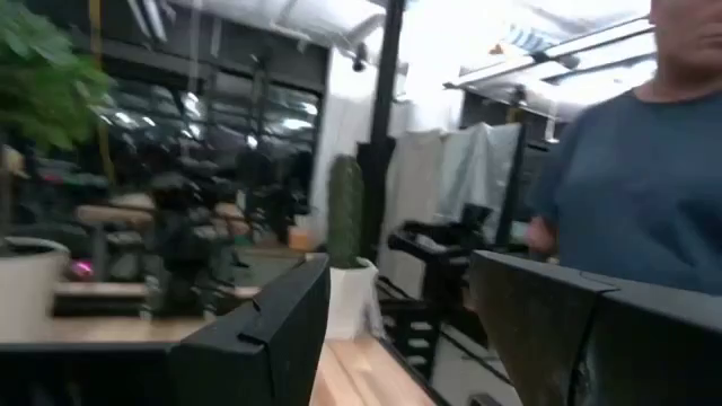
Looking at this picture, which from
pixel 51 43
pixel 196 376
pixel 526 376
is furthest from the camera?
pixel 51 43

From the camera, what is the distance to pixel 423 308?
0.896 metres

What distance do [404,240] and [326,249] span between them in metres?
0.257

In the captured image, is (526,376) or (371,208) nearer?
(526,376)

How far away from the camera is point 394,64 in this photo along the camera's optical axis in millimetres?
780

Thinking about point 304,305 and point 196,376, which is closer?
point 196,376

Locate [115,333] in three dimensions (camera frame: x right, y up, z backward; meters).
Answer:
(-0.404, -0.206, -0.588)

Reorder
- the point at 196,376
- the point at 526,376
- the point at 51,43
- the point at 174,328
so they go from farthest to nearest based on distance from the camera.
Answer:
the point at 174,328 → the point at 51,43 → the point at 526,376 → the point at 196,376

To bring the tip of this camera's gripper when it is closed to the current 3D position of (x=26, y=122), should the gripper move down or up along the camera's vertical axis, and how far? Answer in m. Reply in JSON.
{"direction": "up", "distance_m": 0.127}

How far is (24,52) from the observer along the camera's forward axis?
1.372 ft

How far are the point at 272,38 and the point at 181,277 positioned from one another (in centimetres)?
364.3

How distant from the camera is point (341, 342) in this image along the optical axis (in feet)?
2.256

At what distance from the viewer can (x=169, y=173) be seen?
0.606m

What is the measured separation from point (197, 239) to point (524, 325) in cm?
56.8

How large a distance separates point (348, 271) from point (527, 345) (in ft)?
1.982

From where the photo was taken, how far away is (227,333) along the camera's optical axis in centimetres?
6.5

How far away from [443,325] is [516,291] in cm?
91.2

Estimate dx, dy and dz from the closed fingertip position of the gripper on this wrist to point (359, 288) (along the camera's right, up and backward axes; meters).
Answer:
(-0.019, -0.134, -0.580)

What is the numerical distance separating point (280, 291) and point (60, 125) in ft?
1.885

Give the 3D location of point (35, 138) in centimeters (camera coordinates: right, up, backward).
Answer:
(-44.2, 9.2, -48.6)

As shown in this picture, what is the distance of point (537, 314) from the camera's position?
0.071 metres

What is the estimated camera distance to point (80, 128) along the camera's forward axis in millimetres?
500

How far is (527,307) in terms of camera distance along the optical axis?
0.246 ft

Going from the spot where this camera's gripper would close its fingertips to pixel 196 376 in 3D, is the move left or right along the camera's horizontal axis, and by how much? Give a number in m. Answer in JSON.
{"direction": "left", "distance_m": 0.031}

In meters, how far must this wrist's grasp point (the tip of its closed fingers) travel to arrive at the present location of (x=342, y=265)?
0.613

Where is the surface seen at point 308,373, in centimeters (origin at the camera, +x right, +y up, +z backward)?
(-1.3, -4.0, -8.8)

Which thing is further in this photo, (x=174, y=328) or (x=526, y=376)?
(x=174, y=328)
